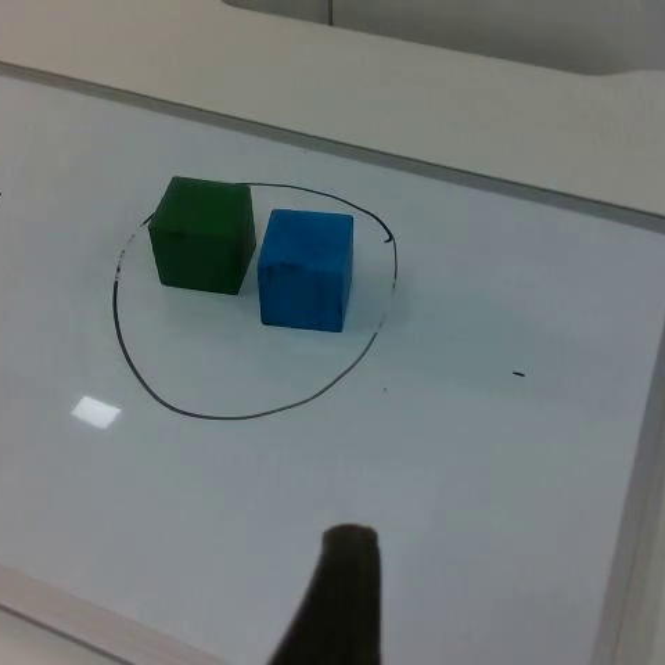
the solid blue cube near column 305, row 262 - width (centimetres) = 5.3
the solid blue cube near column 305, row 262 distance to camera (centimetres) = 46.7
